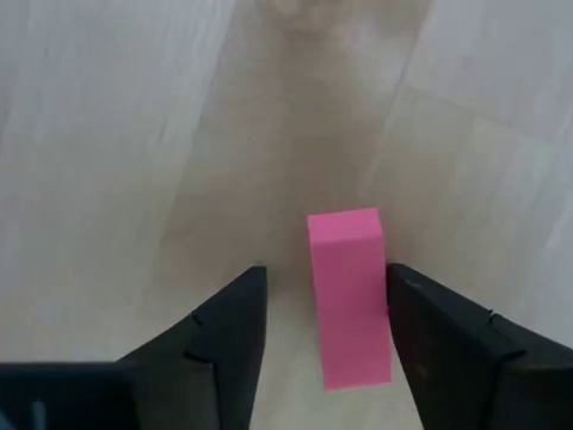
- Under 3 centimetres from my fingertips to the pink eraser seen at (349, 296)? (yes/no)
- yes
